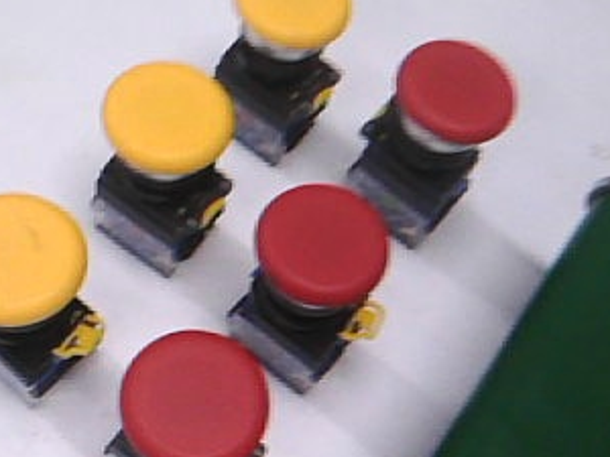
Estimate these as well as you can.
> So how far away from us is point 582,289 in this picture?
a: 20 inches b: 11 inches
b
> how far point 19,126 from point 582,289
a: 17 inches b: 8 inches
b
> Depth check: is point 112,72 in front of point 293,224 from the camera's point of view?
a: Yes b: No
b
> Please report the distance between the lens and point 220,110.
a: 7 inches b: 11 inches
b
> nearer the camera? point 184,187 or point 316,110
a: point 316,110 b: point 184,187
b
